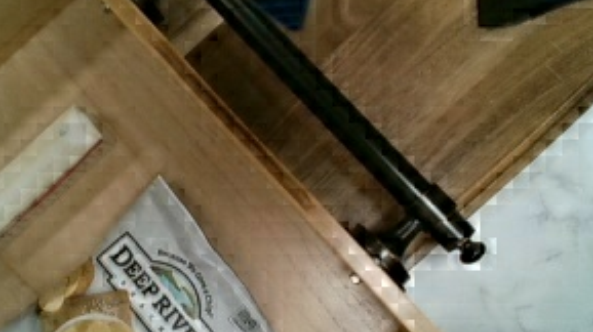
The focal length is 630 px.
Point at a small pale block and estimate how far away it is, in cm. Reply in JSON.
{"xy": [23, 183], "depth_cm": 41.6}
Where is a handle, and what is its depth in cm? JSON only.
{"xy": [337, 113], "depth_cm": 38.3}
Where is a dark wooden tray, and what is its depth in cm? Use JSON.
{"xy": [489, 97], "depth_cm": 44.4}
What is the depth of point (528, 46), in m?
0.446
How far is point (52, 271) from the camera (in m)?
0.442
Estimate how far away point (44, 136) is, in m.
0.419
